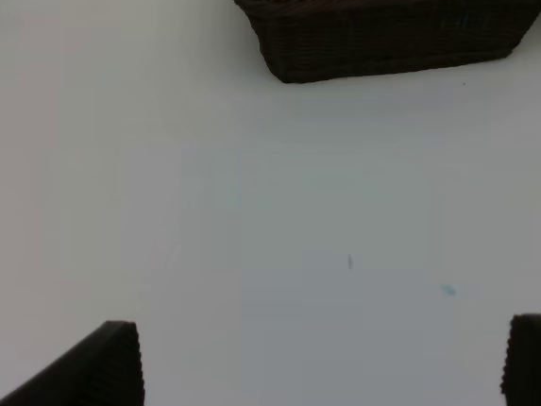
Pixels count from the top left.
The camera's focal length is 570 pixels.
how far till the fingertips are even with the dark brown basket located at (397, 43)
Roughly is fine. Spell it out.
Thirty-four centimetres.

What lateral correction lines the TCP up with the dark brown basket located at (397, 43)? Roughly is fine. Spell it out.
Seven centimetres right.

